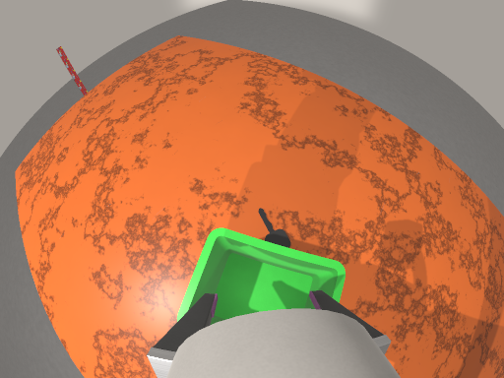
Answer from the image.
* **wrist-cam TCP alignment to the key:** right by 1.9 cm; up by 1.0 cm
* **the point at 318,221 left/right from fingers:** right by 6.9 cm
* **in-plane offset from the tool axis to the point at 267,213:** right by 1.2 cm; up by 3.0 cm
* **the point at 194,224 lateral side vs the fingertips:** left
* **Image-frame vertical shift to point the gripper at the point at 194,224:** up
